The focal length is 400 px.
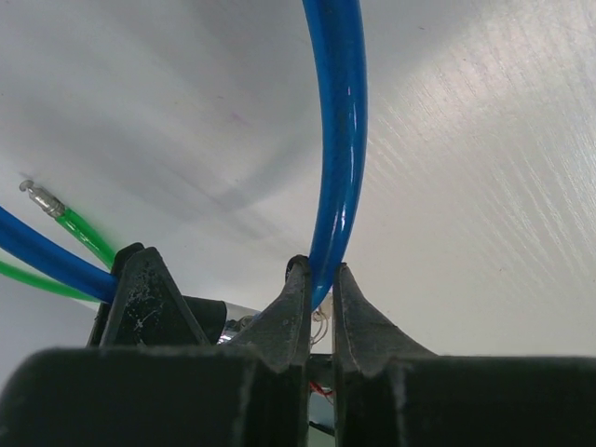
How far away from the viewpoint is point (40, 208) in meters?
0.332

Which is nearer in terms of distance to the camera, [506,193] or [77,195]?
[506,193]

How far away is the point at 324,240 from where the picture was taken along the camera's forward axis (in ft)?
0.423

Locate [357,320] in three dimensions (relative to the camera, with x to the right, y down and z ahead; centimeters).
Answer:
(1.3, 2.2, 9.0)

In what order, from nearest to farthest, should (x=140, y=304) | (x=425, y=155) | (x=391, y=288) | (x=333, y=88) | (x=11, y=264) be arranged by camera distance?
1. (x=333, y=88)
2. (x=425, y=155)
3. (x=140, y=304)
4. (x=391, y=288)
5. (x=11, y=264)

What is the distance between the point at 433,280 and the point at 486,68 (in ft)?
0.456

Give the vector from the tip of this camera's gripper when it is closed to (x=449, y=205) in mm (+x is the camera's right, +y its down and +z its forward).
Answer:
(57, -25, 22)

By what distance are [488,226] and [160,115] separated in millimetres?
156

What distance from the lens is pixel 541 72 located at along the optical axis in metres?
0.111

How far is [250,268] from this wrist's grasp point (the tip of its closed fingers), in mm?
156

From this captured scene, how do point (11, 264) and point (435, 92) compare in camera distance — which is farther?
point (11, 264)

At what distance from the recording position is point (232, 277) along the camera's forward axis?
0.323 metres

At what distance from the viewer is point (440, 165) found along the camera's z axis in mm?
154

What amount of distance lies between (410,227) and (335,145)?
97 millimetres

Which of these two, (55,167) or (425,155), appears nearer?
(425,155)

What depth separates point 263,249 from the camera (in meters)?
0.265

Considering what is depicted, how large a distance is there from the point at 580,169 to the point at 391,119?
0.069m

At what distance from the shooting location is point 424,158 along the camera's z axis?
0.506 feet

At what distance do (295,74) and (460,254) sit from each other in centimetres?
12.1

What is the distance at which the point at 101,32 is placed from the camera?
157 millimetres

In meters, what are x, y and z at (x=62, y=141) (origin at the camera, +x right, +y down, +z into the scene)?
(-0.131, -0.046, 0.233)

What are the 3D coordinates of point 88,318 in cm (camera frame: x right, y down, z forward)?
(-32.8, 14.9, 65.6)

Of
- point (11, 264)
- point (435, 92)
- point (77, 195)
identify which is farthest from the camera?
point (11, 264)

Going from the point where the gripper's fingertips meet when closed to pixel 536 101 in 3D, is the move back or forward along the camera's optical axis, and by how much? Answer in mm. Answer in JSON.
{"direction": "back", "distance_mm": 30}

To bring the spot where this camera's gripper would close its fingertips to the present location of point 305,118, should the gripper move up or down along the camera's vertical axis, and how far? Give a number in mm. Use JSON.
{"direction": "up", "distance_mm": 58}

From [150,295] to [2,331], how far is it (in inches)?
21.55

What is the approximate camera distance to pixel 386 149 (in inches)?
6.19
